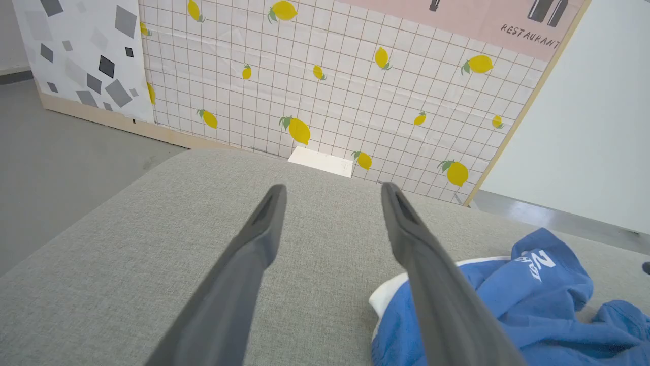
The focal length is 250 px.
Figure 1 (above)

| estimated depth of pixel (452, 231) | 0.329 meters |
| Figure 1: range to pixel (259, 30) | 0.729 meters |
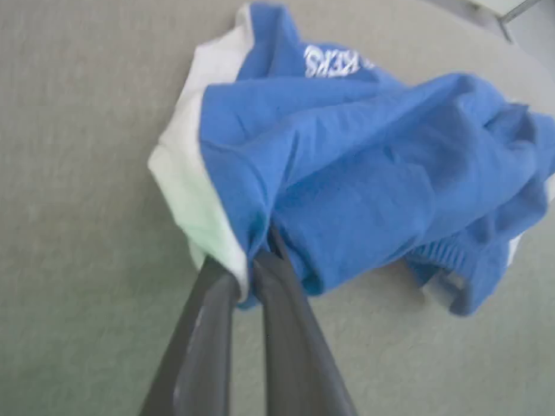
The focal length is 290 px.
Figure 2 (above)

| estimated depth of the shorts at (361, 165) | 0.130 meters |
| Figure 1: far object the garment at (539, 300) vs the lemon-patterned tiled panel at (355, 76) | The lemon-patterned tiled panel |
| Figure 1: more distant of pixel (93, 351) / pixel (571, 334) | Pixel (571, 334) |
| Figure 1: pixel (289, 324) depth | 0.191 meters |
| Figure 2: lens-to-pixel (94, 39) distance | 0.126 meters |
